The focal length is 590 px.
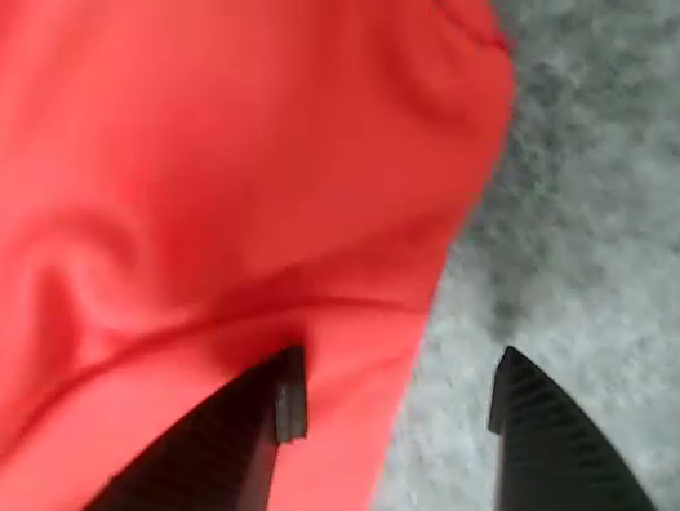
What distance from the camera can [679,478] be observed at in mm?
170

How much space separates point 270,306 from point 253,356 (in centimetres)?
1.3

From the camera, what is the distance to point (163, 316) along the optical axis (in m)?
0.125

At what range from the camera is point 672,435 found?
0.162 meters

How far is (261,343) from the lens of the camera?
0.134 m

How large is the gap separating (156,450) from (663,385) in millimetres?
128

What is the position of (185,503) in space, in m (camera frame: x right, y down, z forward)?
(-0.023, 0.037, 0.086)

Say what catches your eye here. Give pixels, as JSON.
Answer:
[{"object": "red shirt", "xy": [189, 149]}]

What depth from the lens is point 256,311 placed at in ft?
0.429

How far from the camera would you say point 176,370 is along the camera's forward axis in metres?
0.130

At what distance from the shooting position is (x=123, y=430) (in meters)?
0.134

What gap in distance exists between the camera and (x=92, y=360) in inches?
4.98

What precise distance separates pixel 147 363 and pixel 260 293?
2.9 centimetres

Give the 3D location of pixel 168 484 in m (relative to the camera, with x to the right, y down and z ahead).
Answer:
(-0.026, 0.035, 0.090)

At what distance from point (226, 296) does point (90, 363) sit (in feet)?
0.107

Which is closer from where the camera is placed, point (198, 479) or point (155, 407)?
point (198, 479)

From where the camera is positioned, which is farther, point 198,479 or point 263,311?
point 263,311

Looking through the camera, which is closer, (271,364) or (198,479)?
(198,479)
